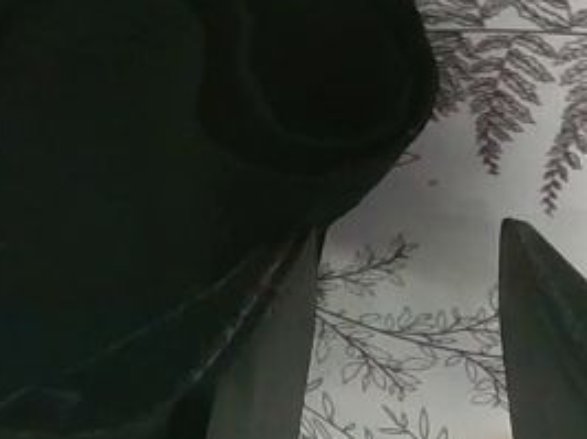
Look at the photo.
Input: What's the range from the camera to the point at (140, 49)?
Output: approximately 0.144 meters
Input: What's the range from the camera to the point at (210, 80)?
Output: approximately 0.145 meters
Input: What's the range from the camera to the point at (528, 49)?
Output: approximately 0.143 meters
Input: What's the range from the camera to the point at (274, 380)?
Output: approximately 0.108 meters
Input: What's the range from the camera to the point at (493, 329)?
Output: approximately 0.172 meters
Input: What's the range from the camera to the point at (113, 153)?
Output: approximately 0.153 meters
